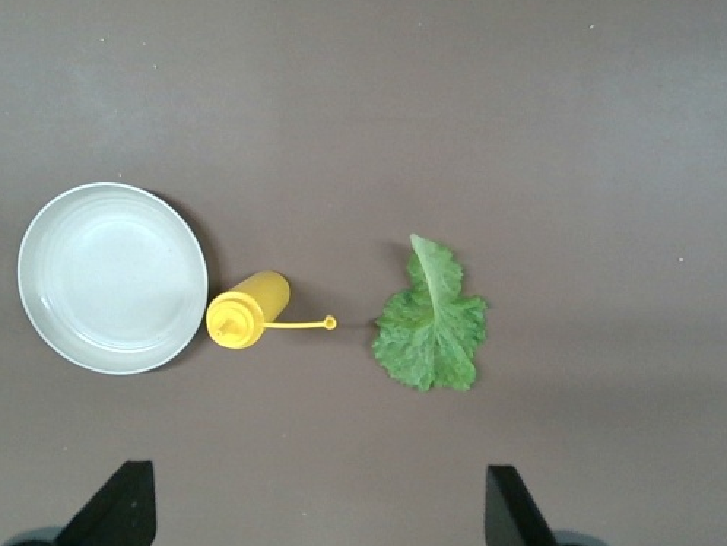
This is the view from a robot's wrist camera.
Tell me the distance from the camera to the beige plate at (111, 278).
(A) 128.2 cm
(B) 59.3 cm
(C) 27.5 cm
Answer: B
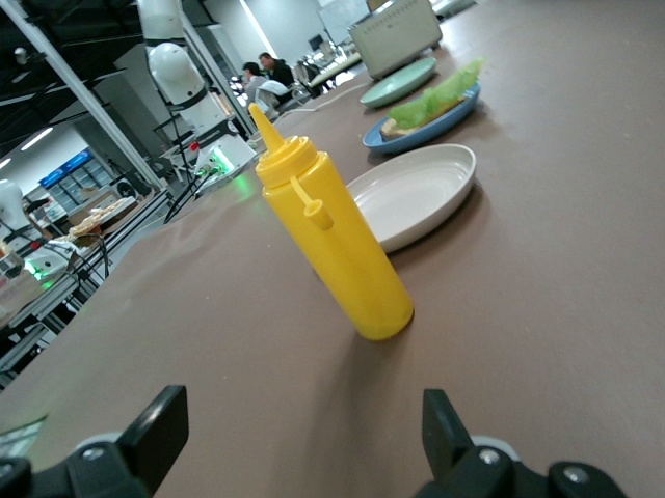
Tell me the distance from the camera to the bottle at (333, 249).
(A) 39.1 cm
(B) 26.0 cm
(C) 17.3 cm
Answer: B
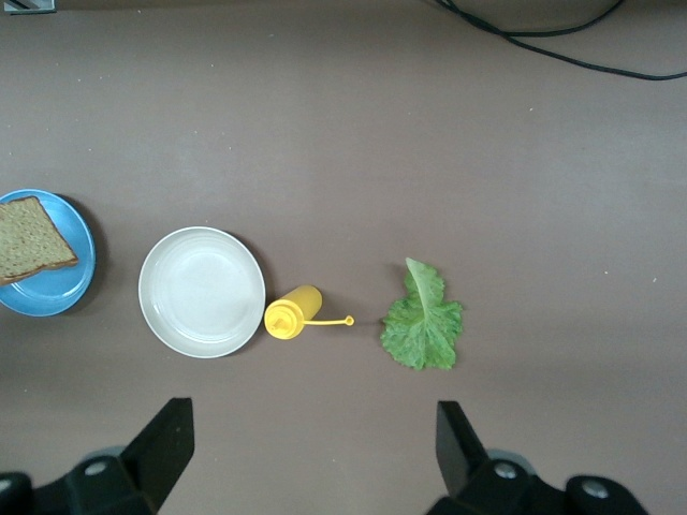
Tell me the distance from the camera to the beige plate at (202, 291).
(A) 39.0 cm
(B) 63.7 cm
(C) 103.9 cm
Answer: B
